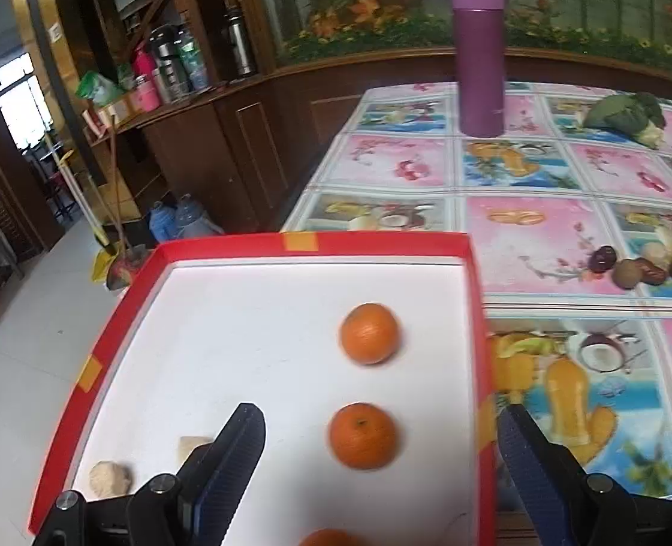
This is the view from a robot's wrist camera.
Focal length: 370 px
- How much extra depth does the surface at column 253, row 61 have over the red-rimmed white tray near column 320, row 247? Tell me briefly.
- Just about 107.5 cm.
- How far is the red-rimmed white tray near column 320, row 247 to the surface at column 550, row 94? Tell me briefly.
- Just about 48.9 cm.
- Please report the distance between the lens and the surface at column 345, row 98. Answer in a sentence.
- It's 129.5 cm away.
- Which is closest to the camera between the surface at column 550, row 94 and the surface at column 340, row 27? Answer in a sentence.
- The closer one is the surface at column 550, row 94.
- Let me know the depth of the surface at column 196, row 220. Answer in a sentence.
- Its depth is about 149.7 cm.
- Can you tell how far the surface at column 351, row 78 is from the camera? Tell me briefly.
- About 123.3 cm from the camera.
